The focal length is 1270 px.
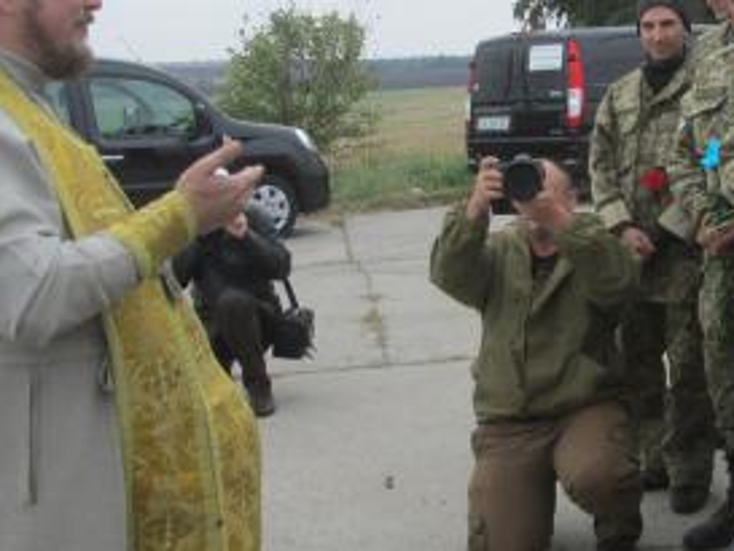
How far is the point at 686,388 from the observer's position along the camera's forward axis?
4.68 meters

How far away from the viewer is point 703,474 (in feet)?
15.5

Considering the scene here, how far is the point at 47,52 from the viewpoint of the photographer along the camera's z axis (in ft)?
7.72

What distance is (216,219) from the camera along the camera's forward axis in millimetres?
2378

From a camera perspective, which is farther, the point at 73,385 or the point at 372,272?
the point at 372,272

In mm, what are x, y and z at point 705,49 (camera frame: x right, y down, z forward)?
(1316, -882, 4789)

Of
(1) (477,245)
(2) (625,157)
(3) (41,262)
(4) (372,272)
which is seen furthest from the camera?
(4) (372,272)

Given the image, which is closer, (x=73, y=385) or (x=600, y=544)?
(x=73, y=385)

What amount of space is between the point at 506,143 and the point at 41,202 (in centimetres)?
1233

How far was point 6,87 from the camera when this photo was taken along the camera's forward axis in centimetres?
228

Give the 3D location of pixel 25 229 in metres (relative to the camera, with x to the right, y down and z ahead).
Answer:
(-0.54, -0.08, 2.14)

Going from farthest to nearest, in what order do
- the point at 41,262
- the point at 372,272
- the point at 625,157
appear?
the point at 372,272, the point at 625,157, the point at 41,262

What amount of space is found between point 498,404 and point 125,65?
8.55m

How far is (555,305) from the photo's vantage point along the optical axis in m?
4.24

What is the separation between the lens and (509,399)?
4264mm

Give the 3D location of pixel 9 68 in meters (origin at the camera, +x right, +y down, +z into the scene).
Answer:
(-0.61, -0.36, 2.32)

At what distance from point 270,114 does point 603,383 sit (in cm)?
1405

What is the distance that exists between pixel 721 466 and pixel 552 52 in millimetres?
9265

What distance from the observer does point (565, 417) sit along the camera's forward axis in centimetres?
430

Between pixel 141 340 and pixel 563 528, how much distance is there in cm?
274

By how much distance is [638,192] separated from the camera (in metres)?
4.80

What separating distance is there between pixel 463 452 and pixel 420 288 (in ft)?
14.1

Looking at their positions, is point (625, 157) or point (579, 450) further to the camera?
point (625, 157)
